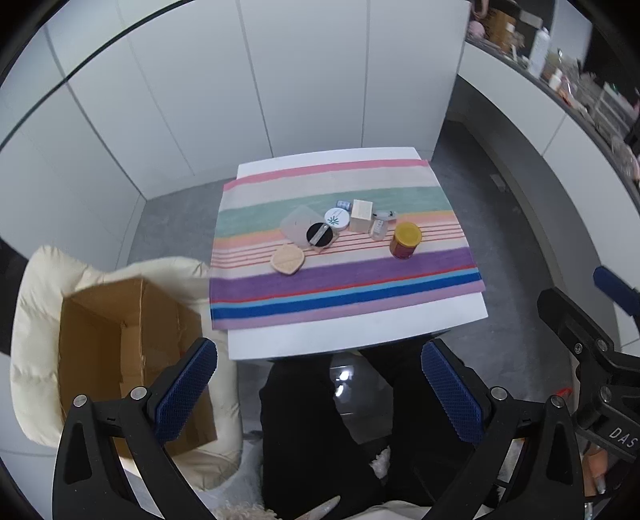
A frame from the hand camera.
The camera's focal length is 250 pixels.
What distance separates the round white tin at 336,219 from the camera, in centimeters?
about 53.1 cm

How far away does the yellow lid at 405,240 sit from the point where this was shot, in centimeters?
about 45.0 cm

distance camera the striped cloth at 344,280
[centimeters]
about 48.6 cm

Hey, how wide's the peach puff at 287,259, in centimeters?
about 6.8 cm

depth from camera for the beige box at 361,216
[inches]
about 19.3 in

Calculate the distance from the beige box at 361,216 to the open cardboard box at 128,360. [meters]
about 0.661 m

